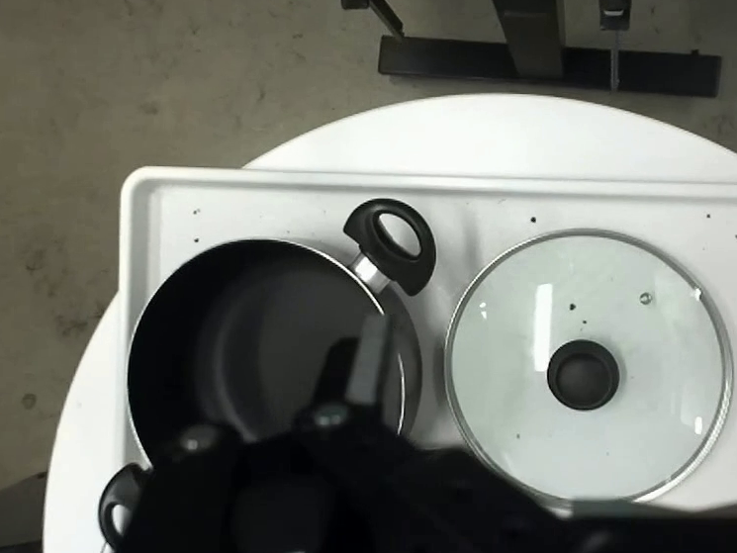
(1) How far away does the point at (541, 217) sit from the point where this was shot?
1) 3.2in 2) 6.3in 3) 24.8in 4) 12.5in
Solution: 3)
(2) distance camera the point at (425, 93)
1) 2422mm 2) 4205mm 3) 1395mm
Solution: 3)
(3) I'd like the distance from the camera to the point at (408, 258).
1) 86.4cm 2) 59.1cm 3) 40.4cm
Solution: 2)
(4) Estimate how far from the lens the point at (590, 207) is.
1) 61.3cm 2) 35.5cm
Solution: 1)
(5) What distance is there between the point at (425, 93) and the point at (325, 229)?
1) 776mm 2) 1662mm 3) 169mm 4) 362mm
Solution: 1)
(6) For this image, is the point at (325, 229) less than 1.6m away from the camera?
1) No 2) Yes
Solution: 2)
